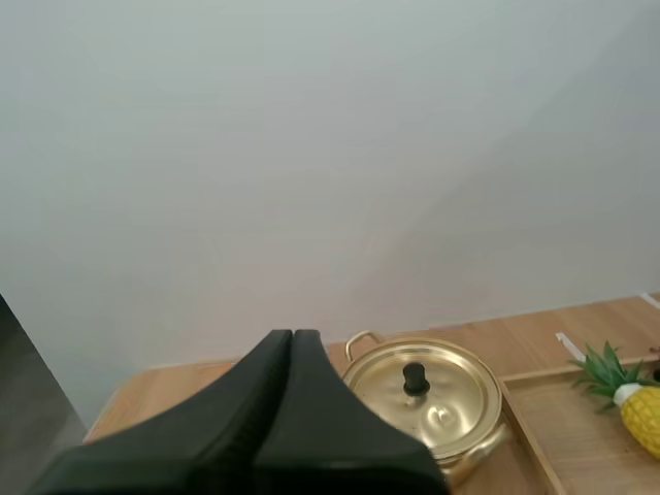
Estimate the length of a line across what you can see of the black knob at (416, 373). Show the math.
True span ≈ 3.4 cm
Endpoints: (416, 362), (416, 395)
Span in the image = 395 − 362 = 33 px
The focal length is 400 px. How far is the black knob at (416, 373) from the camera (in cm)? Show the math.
Depth = focal length × true span ÷ span in the image = 400 × 3.4 ÷ 33 = 41.2 cm
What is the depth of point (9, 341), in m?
2.100
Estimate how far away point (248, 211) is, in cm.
53.9
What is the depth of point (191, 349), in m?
0.631
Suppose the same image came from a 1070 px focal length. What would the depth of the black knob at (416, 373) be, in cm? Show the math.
Depth = focal length × true span ÷ span in the image = 1070 × 3.4 ÷ 33 = 110.2 cm
